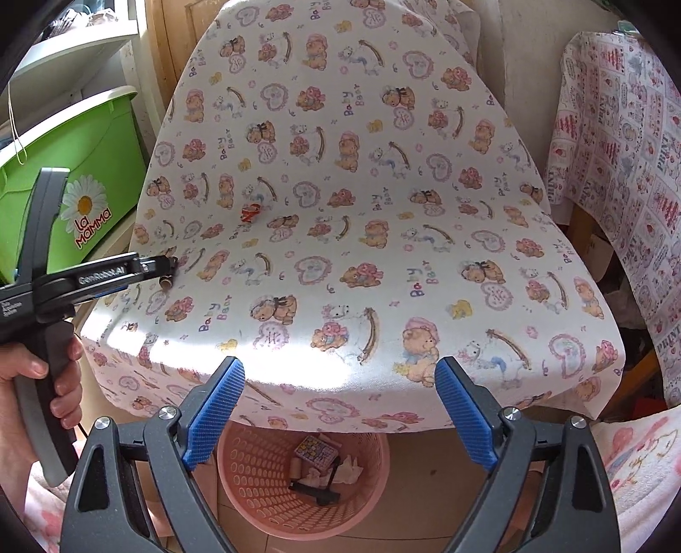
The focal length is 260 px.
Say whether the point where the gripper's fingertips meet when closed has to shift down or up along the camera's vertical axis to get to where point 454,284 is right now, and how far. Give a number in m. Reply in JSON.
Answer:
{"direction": "up", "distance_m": 0.038}

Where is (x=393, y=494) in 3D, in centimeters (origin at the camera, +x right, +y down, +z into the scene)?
(10.4, 40.3, 38.3)

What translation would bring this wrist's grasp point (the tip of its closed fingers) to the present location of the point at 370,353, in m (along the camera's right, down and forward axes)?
(0.017, 0.004, 0.026)

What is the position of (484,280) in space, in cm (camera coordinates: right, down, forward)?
(11.3, -0.5, 18.3)

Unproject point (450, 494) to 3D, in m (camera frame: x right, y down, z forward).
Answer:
(0.217, 0.408, 0.358)

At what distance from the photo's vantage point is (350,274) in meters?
0.209

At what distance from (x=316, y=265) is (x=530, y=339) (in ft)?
0.587

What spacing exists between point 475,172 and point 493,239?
0.119 meters

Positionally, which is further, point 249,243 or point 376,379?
point 249,243

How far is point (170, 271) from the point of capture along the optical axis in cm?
23.6

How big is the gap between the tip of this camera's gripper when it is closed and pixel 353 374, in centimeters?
2.4

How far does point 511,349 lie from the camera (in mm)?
138

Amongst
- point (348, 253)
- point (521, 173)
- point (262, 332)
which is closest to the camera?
point (262, 332)

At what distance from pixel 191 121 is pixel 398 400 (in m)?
0.374

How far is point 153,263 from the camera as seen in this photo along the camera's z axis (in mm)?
183

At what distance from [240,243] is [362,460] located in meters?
0.443

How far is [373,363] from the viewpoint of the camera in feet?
0.492

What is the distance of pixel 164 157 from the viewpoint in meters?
0.256

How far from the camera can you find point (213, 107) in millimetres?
244

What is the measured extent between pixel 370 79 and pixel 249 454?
1.812 feet

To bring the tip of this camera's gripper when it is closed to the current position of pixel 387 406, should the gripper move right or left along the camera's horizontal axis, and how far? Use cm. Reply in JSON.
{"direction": "right", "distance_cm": 2.7}

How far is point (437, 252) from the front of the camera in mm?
214

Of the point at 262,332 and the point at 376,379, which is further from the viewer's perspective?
the point at 262,332

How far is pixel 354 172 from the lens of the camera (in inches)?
11.29

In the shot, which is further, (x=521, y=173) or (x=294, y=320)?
(x=521, y=173)

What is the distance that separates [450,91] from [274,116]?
0.205m

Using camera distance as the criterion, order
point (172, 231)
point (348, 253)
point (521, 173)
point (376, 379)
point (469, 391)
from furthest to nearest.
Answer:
point (172, 231)
point (521, 173)
point (348, 253)
point (376, 379)
point (469, 391)
